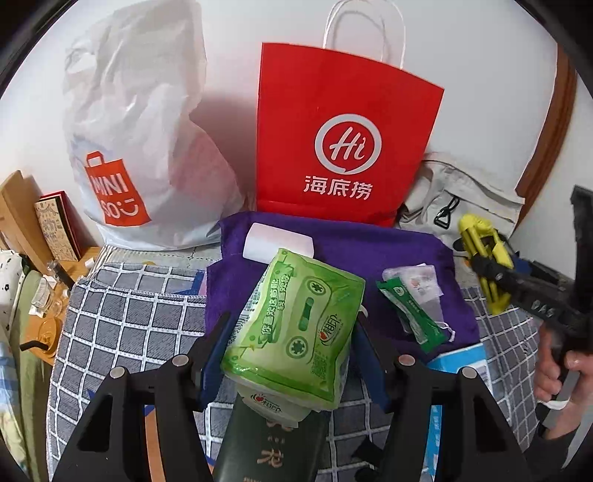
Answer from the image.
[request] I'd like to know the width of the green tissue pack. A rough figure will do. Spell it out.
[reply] Five centimetres.
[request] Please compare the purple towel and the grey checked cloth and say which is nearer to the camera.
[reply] The grey checked cloth.
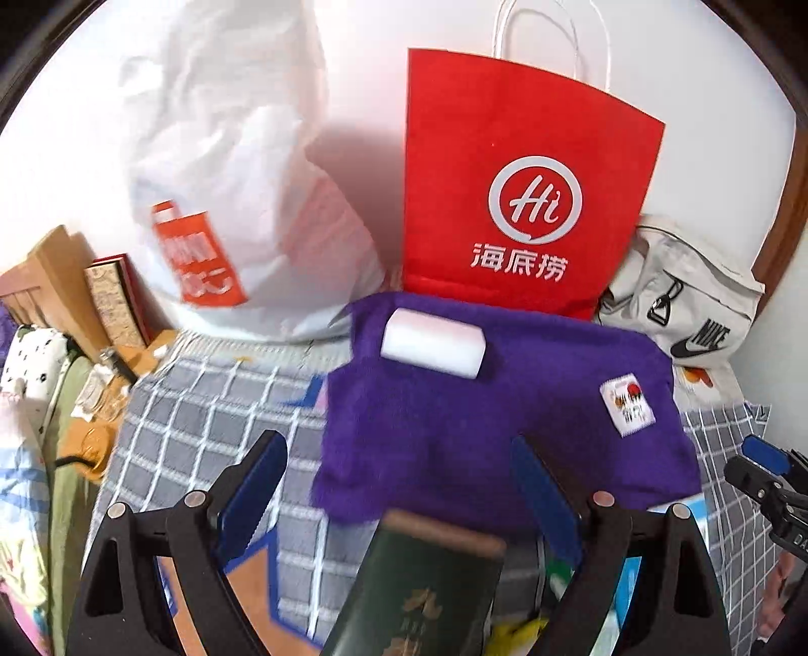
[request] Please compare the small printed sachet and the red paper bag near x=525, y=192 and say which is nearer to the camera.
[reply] The red paper bag.
